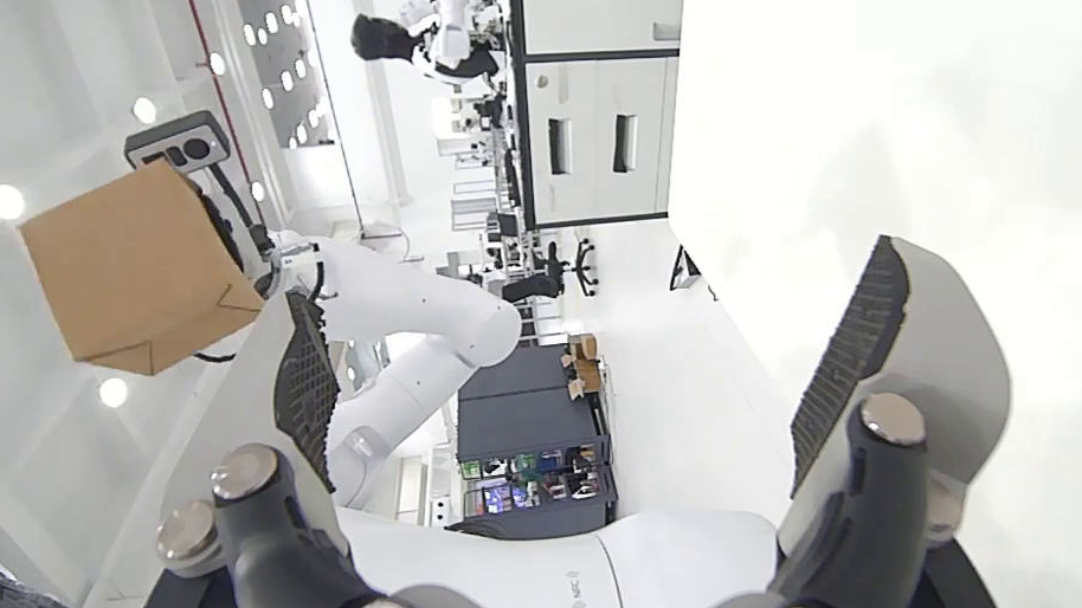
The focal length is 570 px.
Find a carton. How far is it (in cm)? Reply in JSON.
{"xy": [139, 270], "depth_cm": 27.9}
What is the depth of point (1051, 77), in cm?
27.8
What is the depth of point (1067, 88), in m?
0.269
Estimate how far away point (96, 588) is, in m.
4.035
